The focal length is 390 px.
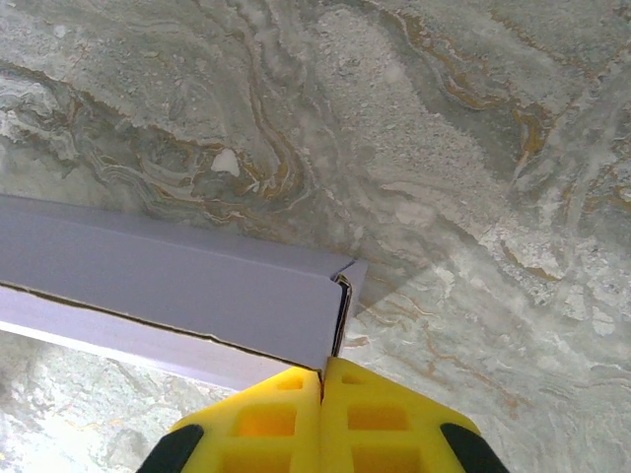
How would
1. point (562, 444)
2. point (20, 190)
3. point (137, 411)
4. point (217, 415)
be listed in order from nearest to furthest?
point (217, 415), point (562, 444), point (137, 411), point (20, 190)

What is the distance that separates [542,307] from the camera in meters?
0.229

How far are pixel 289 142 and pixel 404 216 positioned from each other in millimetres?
92

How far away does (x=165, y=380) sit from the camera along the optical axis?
273mm

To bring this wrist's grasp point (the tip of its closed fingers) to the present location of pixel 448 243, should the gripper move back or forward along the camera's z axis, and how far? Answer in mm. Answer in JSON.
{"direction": "forward", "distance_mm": 147}

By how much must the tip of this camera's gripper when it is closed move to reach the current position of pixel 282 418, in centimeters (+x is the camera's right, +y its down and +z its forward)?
(-0.8, -0.1, -2.1)

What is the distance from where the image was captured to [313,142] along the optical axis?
25.9 centimetres

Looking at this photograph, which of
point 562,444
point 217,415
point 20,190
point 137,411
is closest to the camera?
point 217,415

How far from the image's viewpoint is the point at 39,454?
0.291m

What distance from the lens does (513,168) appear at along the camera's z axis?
9.24 inches

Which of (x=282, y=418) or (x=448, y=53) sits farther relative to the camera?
(x=448, y=53)

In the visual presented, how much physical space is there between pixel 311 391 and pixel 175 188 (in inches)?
9.24

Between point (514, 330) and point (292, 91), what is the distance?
21.0 centimetres

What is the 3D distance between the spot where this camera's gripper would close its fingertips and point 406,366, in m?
0.166

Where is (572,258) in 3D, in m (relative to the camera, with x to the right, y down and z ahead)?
(0.152, 0.013, 0.227)

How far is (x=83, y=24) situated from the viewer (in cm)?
29.7

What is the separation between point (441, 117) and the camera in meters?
0.244

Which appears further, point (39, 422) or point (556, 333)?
point (39, 422)

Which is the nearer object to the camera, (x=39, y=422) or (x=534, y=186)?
(x=534, y=186)

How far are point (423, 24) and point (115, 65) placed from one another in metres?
0.226

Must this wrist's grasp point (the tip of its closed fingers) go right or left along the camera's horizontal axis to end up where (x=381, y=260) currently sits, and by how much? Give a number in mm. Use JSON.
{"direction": "right", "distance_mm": 40}

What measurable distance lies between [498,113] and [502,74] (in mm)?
25

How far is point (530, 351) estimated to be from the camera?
0.752 feet

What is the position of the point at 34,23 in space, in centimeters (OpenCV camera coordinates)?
(-22.6, -17.1, 30.5)

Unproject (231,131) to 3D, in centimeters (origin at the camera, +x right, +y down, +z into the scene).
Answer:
(-6.0, -7.4, 27.1)

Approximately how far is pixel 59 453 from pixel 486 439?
1.001 feet

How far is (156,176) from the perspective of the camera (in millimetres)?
280
